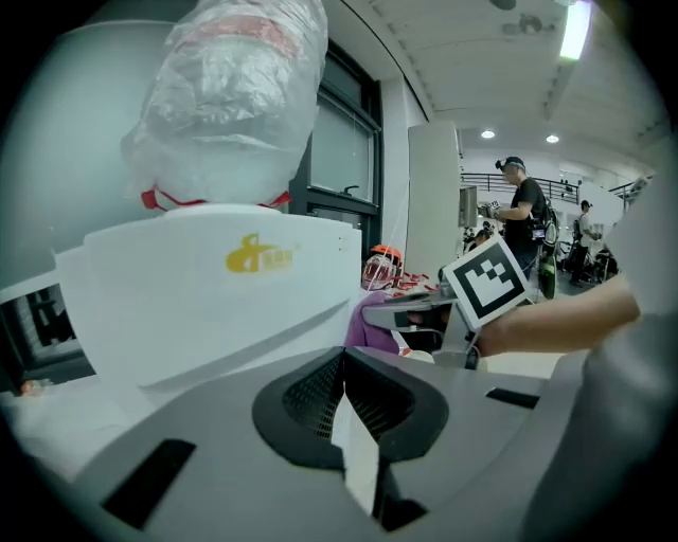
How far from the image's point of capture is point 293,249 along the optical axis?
5.39 inches

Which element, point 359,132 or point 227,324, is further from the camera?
point 359,132

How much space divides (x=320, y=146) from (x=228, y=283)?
3.678 ft

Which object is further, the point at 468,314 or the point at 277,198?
the point at 277,198

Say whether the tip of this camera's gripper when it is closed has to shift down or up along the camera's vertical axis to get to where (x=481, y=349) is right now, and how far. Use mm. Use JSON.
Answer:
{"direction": "down", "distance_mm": 33}

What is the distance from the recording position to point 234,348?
0.105 meters

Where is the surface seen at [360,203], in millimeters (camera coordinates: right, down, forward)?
(167, -542, 1242)

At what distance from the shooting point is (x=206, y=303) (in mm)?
87

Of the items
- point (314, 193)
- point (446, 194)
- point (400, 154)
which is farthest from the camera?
point (400, 154)

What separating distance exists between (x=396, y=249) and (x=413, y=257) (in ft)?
0.567

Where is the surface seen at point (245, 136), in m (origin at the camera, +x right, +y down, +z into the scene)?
(-0.092, -0.130, 0.114)

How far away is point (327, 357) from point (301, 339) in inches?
5.49

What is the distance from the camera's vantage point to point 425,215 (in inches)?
47.92

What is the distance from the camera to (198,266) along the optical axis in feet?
0.267

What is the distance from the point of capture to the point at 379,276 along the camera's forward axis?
1.234m

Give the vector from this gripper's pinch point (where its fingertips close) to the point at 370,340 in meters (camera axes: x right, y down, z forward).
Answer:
(0.035, 0.048, 0.106)

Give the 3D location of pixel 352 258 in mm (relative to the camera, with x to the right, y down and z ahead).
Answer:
(16, -15, 211)

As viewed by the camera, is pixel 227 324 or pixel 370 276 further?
pixel 370 276

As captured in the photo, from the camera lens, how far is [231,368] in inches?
5.37

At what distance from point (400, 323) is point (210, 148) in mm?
267

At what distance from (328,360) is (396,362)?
3.8 cm

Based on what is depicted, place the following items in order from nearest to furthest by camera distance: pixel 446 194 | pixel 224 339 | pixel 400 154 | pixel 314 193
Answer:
pixel 224 339 < pixel 314 193 < pixel 446 194 < pixel 400 154

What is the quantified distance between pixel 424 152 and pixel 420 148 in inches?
2.28

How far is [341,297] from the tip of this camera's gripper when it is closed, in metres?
0.097

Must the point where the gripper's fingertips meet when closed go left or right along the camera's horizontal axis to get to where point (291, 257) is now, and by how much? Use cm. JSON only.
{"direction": "left", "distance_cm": 5.0}

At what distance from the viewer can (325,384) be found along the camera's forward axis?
7.9cm

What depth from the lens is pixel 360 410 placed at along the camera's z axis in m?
0.082
